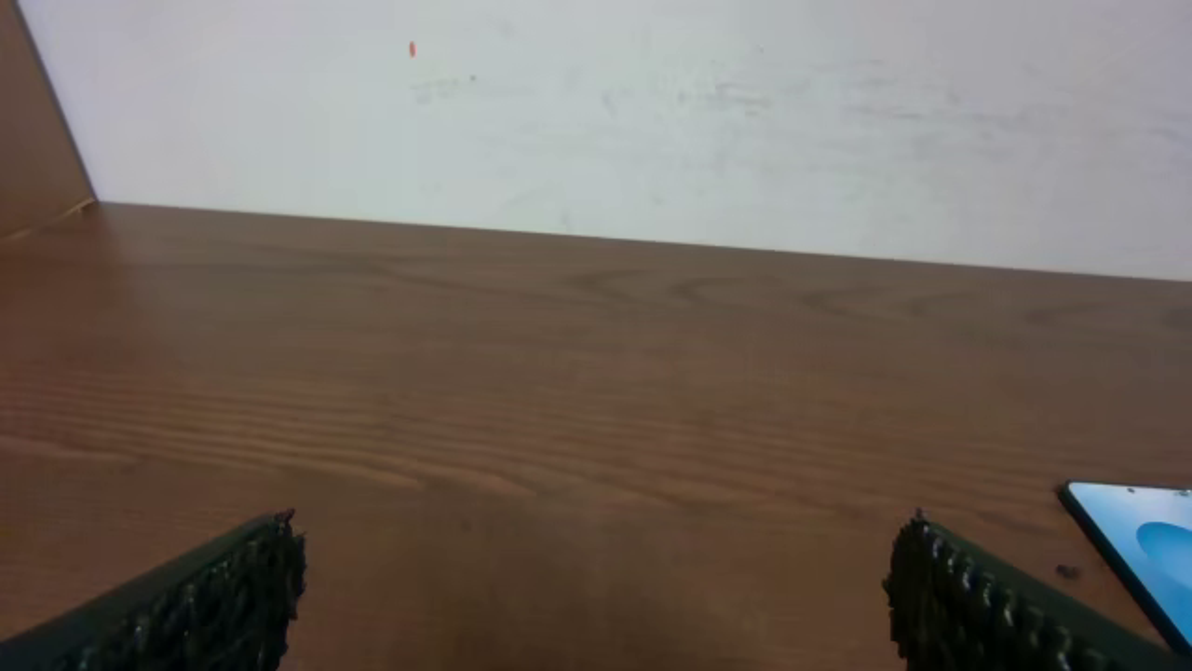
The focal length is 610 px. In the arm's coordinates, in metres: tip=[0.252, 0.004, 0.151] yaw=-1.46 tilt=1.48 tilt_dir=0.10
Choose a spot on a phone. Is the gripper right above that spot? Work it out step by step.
Phone: at (1137, 519)
Spot straight below the gripper: below the picture
Gap right in the picture ≈ 0.296 m
Gap up in the picture ≈ 0.157 m
Picture right, in the arm's axes = (cos(yaw), sin(yaw)) = (cos(-1.46), sin(-1.46)) = (0.111, -0.994)
Picture up, in the arm's axes = (-sin(yaw), cos(yaw)) = (0.994, 0.111)
Move = gap right × picture right + gap up × picture up = 0.296 × (0.111, -0.994) + 0.157 × (0.994, 0.111) = (0.189, -0.277) m
New position = tip + move = (0.252, 0.004) + (0.189, -0.277) = (0.441, -0.273) m
Distance to move = √(0.189² + (-0.277)²) = 0.335 m
Lined up (within 0.02 m)? 0.335 ≥ 0.02, so no
